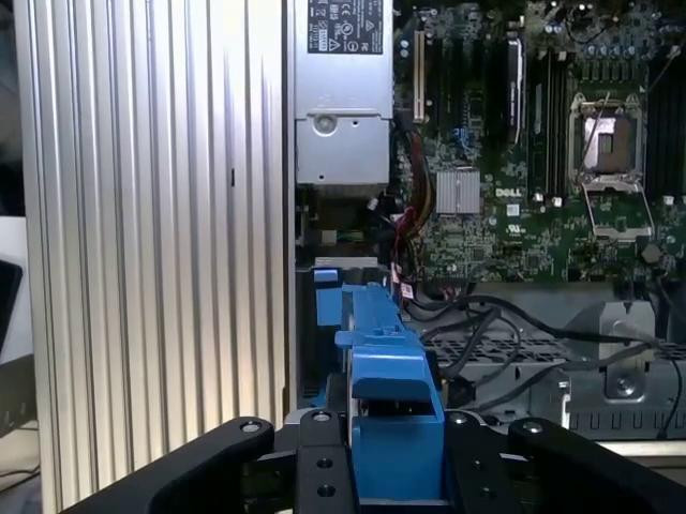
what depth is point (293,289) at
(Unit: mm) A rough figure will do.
292 mm
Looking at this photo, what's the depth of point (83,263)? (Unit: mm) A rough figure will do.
471 mm
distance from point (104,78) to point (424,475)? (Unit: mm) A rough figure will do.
517 mm
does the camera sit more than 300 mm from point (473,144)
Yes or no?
yes
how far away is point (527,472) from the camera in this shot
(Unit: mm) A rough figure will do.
108 mm
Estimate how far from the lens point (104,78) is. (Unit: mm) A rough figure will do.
458 mm
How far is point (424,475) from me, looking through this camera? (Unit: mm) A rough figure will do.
105 mm
